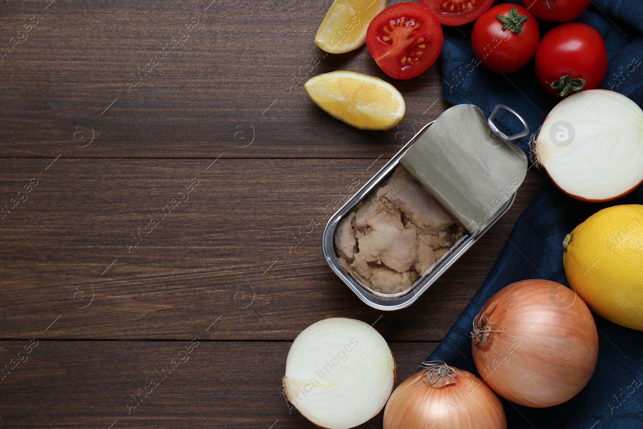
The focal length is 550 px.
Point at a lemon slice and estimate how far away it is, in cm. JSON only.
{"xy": [357, 99], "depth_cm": 31.2}
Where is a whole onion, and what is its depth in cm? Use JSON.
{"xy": [535, 343], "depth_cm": 27.3}
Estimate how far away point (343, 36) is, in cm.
32.1
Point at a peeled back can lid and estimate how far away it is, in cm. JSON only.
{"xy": [468, 163], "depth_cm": 29.0}
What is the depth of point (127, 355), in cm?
32.3
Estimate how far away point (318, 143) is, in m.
0.325
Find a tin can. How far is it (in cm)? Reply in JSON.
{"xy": [441, 263], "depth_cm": 29.6}
